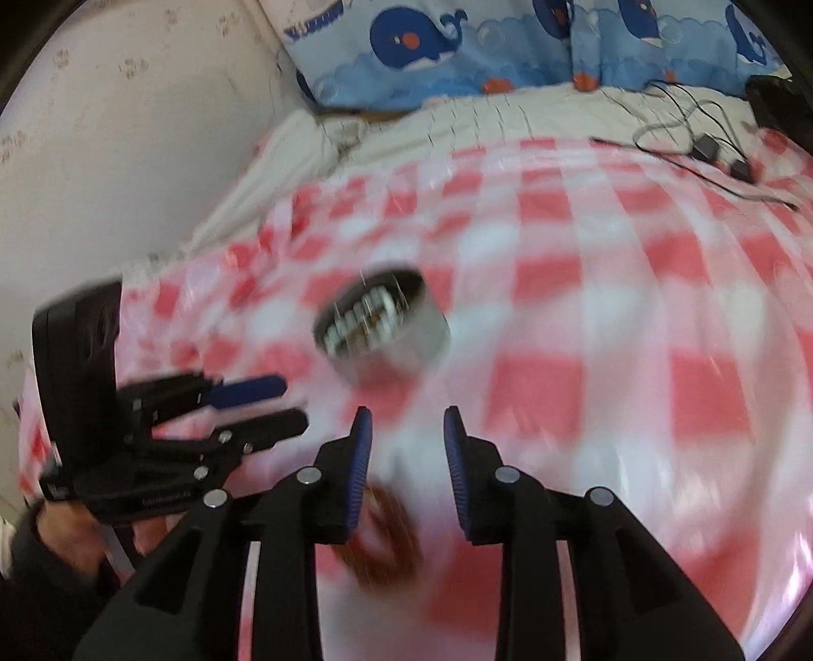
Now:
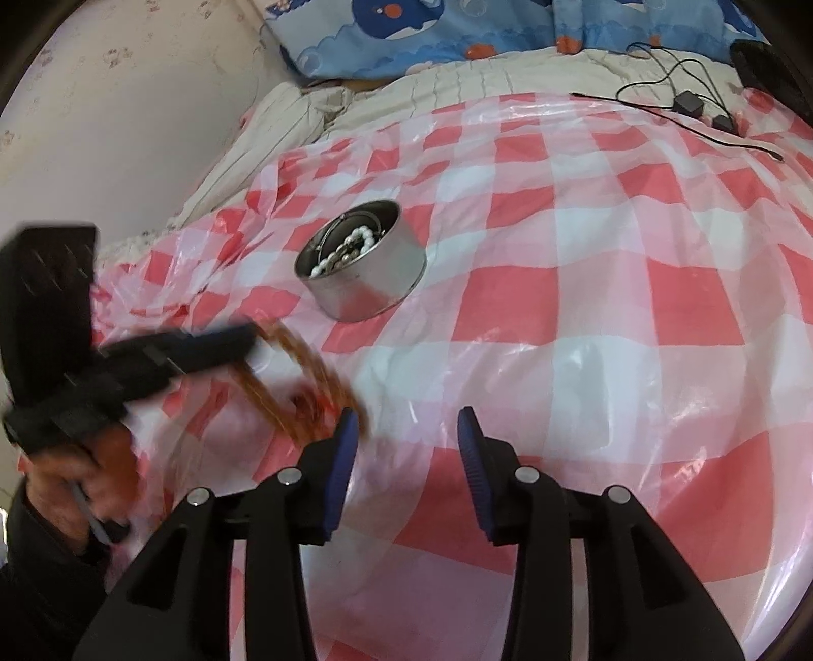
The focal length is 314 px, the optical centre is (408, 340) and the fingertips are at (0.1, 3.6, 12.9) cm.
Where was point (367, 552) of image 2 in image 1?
[392, 622]
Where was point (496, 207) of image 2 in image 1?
[520, 276]
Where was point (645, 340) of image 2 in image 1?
[662, 439]
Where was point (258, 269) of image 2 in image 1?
[273, 322]
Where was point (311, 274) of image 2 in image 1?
[329, 338]
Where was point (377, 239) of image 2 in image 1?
[399, 310]
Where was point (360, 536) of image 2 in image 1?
[384, 606]
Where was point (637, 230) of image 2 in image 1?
[662, 313]
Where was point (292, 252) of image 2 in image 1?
[310, 311]
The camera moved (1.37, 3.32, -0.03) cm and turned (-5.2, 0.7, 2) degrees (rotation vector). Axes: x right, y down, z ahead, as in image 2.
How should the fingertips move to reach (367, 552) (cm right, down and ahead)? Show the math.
Same point in image 1: (392, 622)
Lens distortion: too large to triangulate
Depth by eye ≈ 12.0 cm
Right of the camera ≈ -1.9 cm
Down from the camera ≈ 9.8 cm
From the fingertips = (right, down, depth) - fingertips = (-1.9, 9.8, 12.0) - (0.1, 3.6, 12.9) = (-2.0, 6.2, -0.9) cm
If I closed now, would that point be between the fingertips? no
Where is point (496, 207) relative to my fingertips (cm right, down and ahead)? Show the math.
Same point in image 1: (520, 276)
Lens distortion: too large to triangulate
Depth by eye ≈ 23.2 cm
Right of the camera ≈ 7.2 cm
Down from the camera ≈ -10.9 cm
From the fingertips = (right, down, depth) - fingertips = (7.2, -10.9, 23.2) - (0.1, 3.6, 12.9) = (7.1, -14.5, 10.3) cm
If I closed now, would that point be between the fingertips? no
